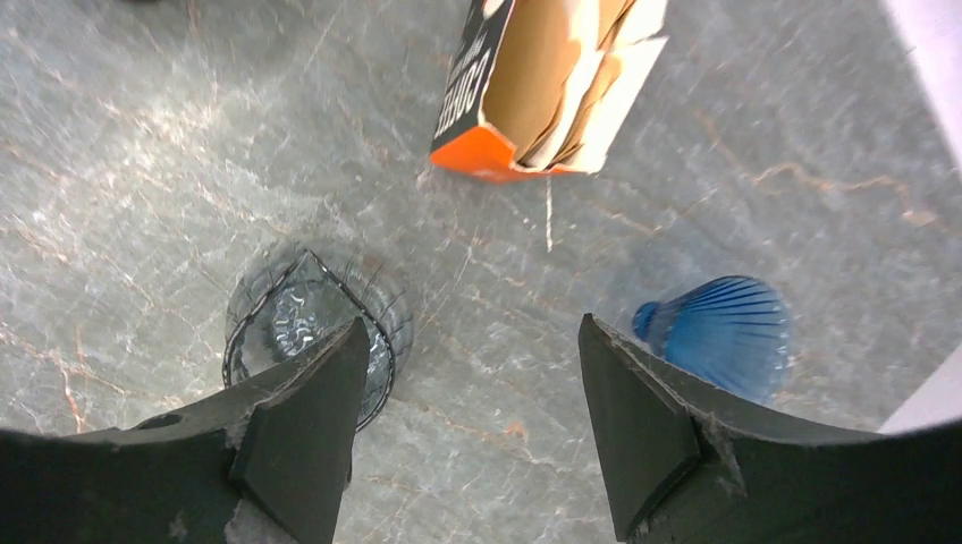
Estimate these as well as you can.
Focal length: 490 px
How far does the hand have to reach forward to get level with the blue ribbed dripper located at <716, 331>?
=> 0.098 m
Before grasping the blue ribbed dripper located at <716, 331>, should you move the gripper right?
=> yes
